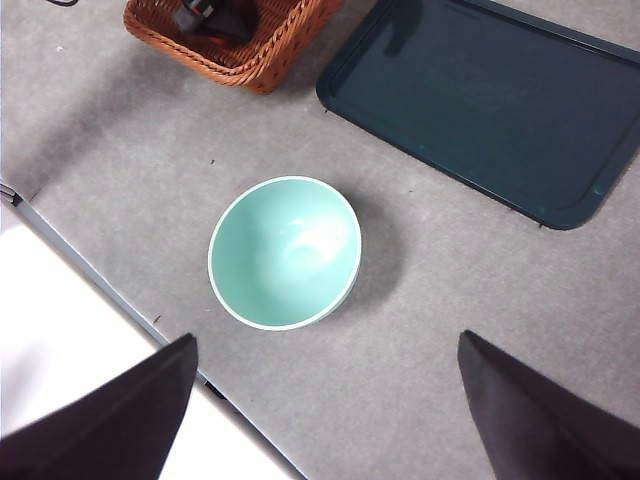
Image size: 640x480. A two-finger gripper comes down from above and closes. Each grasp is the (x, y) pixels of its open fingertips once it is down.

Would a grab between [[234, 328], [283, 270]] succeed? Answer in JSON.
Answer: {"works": true}

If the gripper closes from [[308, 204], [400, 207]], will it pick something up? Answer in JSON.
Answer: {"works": false, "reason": "finger_hits_object"}

